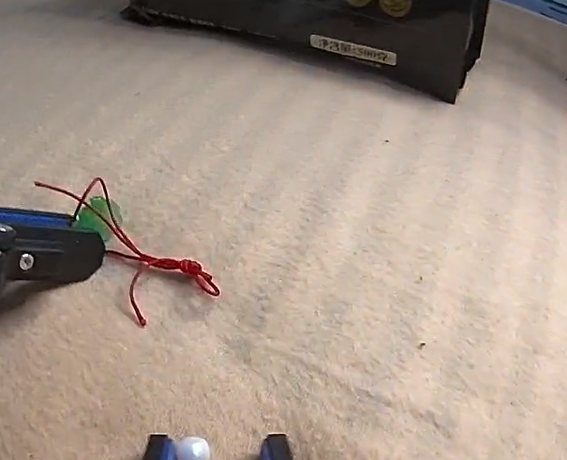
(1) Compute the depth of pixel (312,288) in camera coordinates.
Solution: 15.5 cm
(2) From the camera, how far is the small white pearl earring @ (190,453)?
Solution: 11.1 cm
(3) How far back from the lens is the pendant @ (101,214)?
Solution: 17.4 cm
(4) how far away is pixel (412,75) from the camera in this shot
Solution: 24.1 cm
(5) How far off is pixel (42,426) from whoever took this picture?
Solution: 11.8 cm
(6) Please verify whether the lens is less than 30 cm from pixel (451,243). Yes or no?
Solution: Yes
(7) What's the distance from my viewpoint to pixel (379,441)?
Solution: 12.0 cm
